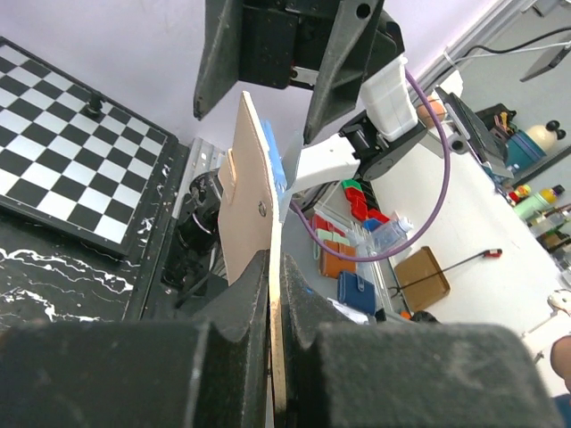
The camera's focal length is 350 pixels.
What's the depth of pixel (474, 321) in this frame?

2.126 metres

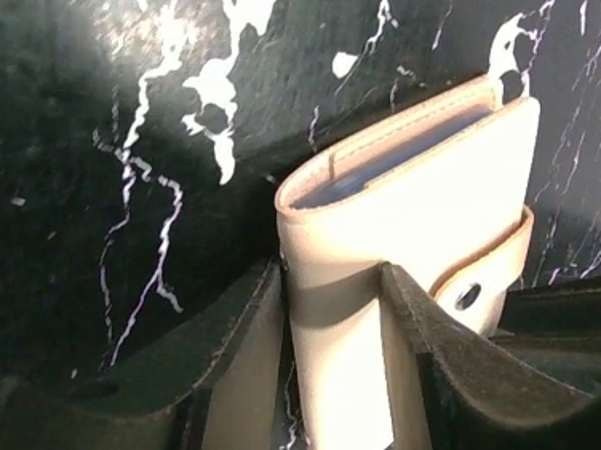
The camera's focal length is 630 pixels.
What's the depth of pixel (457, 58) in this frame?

0.155 metres

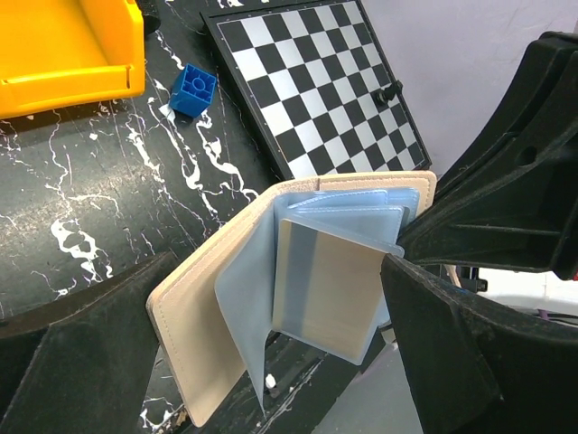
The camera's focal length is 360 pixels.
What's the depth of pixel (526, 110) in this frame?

0.157 metres

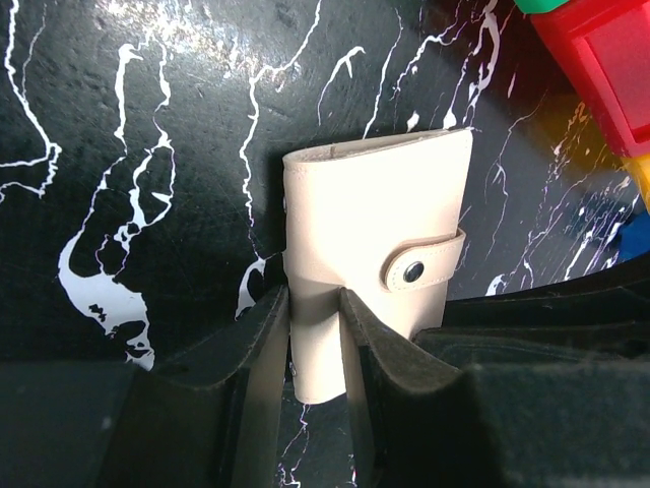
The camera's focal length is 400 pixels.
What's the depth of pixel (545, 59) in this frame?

0.180 metres

